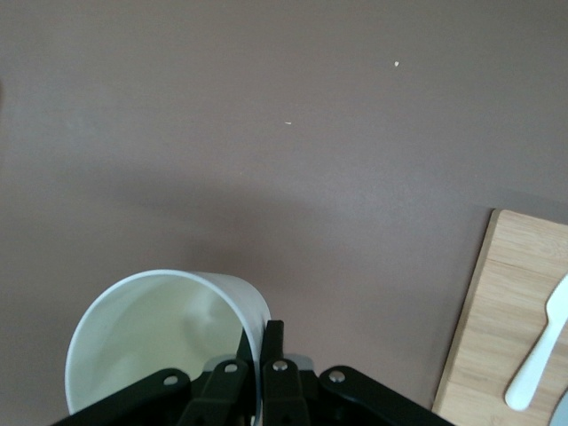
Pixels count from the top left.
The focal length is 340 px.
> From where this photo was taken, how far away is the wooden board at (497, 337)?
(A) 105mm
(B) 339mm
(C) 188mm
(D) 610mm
(B)
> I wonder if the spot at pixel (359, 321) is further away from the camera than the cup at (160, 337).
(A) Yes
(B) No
(A)
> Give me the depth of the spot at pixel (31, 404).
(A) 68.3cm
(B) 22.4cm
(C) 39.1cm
(C)
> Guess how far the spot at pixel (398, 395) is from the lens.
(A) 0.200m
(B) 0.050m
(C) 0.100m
(C)
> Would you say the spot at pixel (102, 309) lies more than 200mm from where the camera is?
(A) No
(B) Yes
(A)
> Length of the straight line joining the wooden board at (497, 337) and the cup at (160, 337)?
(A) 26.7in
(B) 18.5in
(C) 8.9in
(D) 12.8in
(D)
